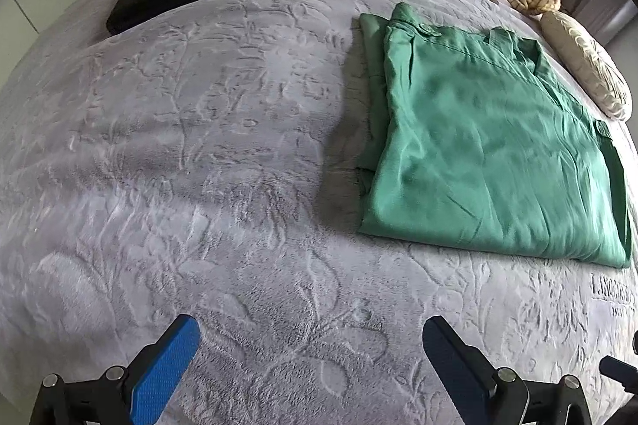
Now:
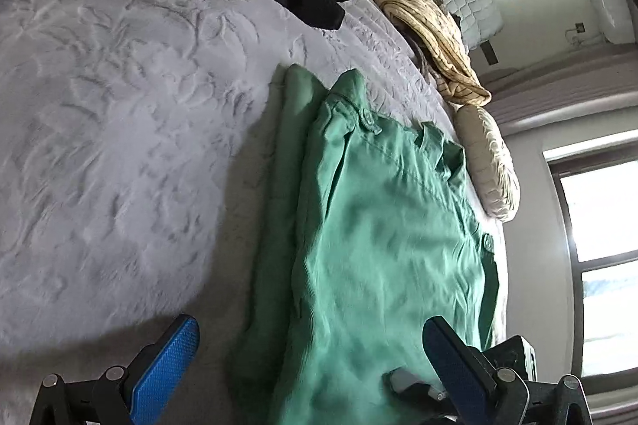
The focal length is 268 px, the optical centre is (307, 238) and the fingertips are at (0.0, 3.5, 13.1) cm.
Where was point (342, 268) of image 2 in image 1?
[431, 113]
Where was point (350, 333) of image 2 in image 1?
[444, 153]
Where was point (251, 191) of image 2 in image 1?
[357, 79]
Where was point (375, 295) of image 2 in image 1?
[469, 132]
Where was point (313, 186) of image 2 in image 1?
[389, 64]
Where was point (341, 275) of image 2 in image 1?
[432, 117]
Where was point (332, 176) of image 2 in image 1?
[405, 61]
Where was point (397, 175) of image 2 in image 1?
[465, 59]
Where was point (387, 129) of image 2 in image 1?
[445, 32]
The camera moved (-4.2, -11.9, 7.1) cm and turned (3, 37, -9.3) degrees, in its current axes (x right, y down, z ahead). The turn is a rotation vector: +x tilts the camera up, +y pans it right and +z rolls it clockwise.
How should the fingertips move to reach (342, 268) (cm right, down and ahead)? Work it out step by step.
In image 1: (431, 113)
Lens distortion: too large to triangulate
Depth ~ 17.5 cm
Right of the camera = (x - centre x) * depth / focal length = (342 - 307) * 17.5 / 268 = 2.3 cm
Down from the camera = (y - centre y) * depth / focal length = (268 - 238) * 17.5 / 268 = 2.0 cm
Offset = (right, down, depth) - fingertips = (2.3, 2.0, 17.5) - (0.0, 3.5, 13.1) = (2.3, -1.5, 4.4) cm
Would the fingertips close on that exact spot? no
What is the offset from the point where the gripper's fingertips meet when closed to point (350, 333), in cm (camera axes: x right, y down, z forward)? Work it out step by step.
In image 1: (444, 153)
Lens distortion: too large to triangulate
Depth ~ 16.9 cm
Right of the camera ~ 2.8 cm
Down from the camera ~ 6.3 cm
Offset = (right, down, depth) - fingertips = (2.8, 6.3, 16.9) - (0.0, 3.5, 13.1) = (2.8, 2.8, 3.8) cm
Would the fingertips close on that exact spot? no
